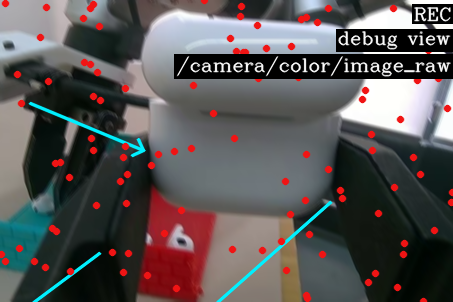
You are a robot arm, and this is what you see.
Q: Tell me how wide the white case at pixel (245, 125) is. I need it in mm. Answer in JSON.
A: {"estimate_mm": 48}
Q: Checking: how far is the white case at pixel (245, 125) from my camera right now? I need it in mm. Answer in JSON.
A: {"estimate_mm": 84}
